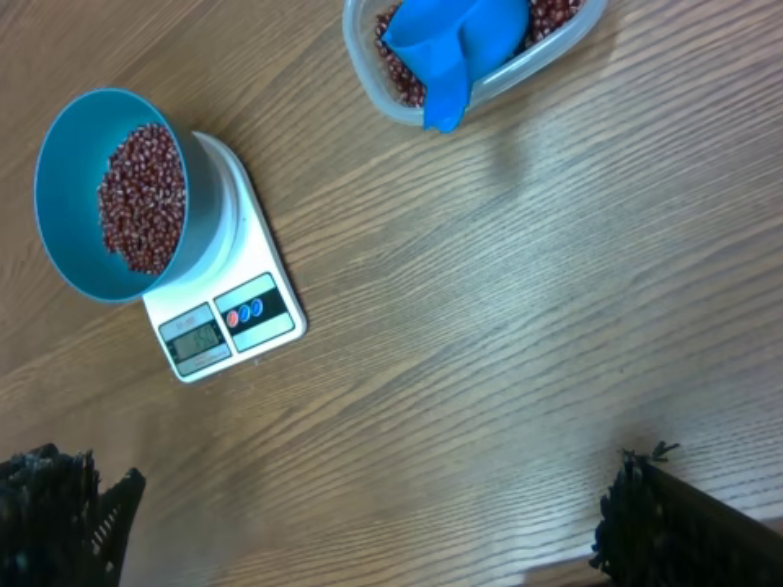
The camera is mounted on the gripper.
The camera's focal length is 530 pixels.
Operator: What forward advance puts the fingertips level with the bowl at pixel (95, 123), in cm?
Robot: Ignoring sideways offset, the bowl at pixel (95, 123) is ahead of the fingertips along the approach axis by 38.8cm.
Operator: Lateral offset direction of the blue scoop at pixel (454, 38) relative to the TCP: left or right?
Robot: Measured against the claw, the blue scoop at pixel (454, 38) lies right.
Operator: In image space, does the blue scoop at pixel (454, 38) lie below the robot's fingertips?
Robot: No.
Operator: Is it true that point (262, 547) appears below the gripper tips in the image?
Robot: Yes.
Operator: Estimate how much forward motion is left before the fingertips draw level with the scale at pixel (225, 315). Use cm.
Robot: To be level with the scale at pixel (225, 315), the gripper must still advance 35.5cm.
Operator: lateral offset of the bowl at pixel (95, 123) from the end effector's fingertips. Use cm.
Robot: The side-to-side move that centers the gripper on the bowl at pixel (95, 123) is 22.4cm left.
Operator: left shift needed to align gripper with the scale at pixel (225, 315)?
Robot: Yes.
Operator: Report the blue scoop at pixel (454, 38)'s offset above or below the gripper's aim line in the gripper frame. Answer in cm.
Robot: The TCP, moving up or down in the gripper frame to center on the blue scoop at pixel (454, 38), needs to go 7.7cm up.
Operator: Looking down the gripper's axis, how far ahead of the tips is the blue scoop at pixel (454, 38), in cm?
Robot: Counting only the direction the gripper points, the blue scoop at pixel (454, 38) is ahead of the jaw tips by 24.8cm.
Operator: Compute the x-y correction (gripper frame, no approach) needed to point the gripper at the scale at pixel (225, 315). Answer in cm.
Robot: The in-plane displacement from the gripper axis to the scale at pixel (225, 315) amounts to 12.2cm left and 14.9cm down.
